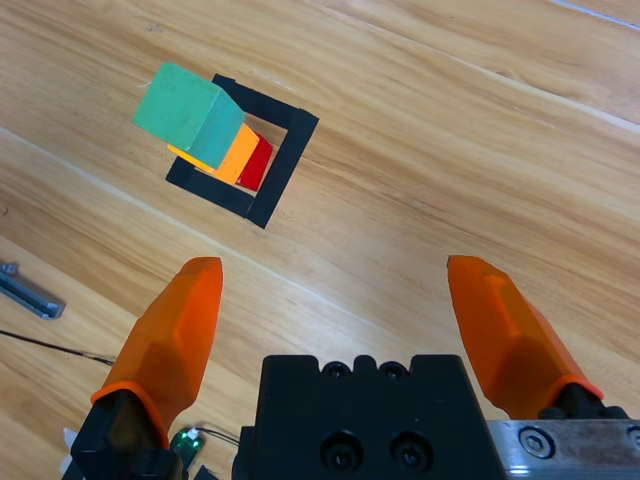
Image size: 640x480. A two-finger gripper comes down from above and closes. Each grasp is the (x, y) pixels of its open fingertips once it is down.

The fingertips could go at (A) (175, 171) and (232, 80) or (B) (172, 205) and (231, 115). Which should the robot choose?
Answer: A

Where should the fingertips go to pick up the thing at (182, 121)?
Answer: [[167, 176], [224, 67]]

